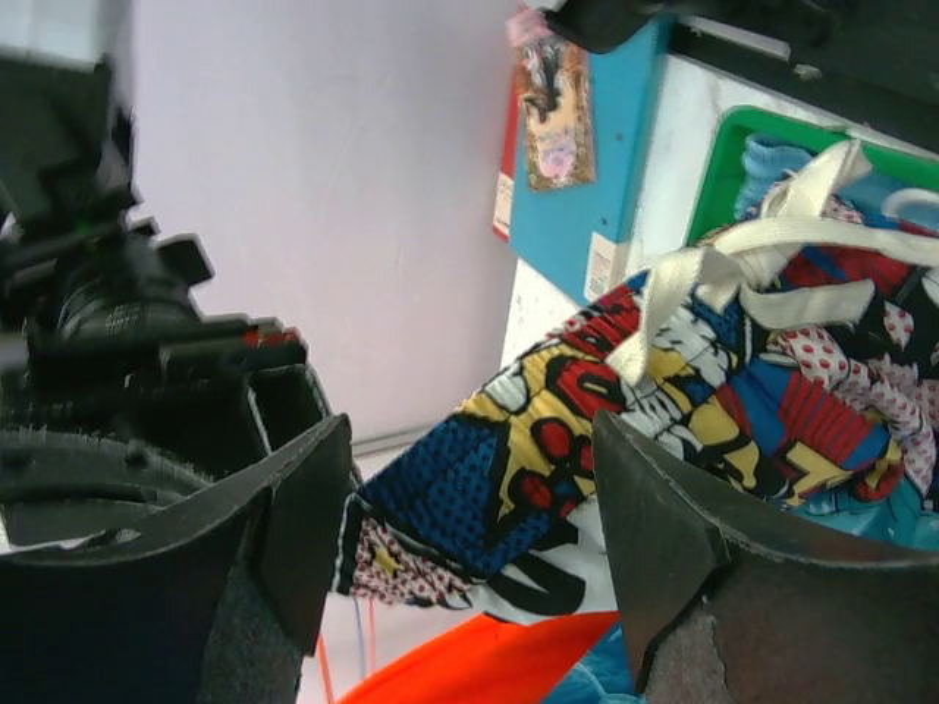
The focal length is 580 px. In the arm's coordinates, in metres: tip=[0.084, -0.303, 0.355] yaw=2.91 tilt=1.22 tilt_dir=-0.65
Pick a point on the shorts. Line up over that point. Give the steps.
Shorts: pixel (543, 455)
Spot straight below the gripper: (690, 374)
Offset right in the image: about 0.001 m
Offset up in the image: about -0.015 m
Image right, in the arm's axes = (cos(yaw), sin(yaw)) = (cos(2.91), sin(2.91)) = (-0.973, 0.230)
Image up, in the arm's axes = (-sin(yaw), cos(yaw)) = (-0.230, -0.973)
Move = offset right * image right + offset up * image up = 0.001 * (-0.973, 0.230) + (-0.015) * (-0.230, -0.973) = (0.002, 0.015) m
New position = tip + move = (0.084, -0.303) + (0.002, 0.015) = (0.086, -0.288) m
Length of the move = sqrt(0.002^2 + 0.015^2) = 0.015 m
Lined up to begin with (within 0.02 m)? 0.015 < 0.02, so yes
